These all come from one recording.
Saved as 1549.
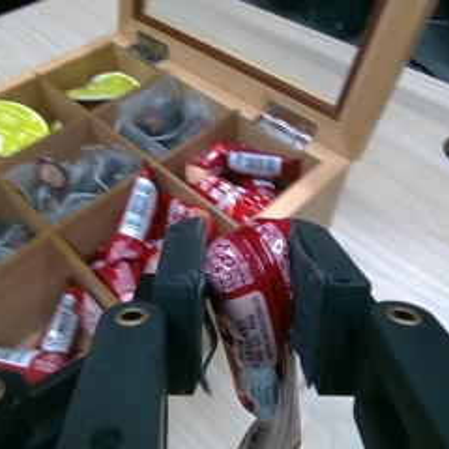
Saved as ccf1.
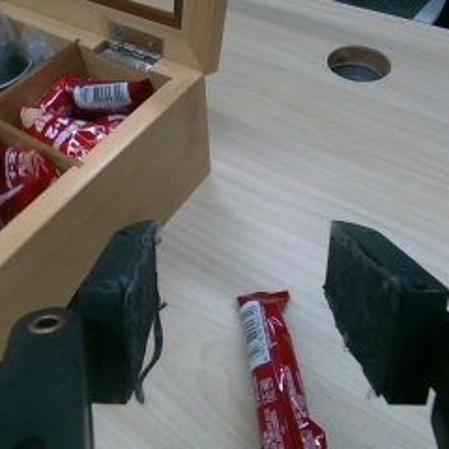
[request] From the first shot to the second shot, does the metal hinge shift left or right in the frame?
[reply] left
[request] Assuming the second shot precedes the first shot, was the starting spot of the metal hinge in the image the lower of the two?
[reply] no
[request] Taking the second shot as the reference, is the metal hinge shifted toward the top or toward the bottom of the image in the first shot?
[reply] toward the bottom
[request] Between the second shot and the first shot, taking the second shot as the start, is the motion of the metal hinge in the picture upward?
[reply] no
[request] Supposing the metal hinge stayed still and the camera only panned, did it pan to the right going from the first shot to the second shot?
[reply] yes
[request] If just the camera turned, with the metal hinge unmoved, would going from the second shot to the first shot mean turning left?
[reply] yes
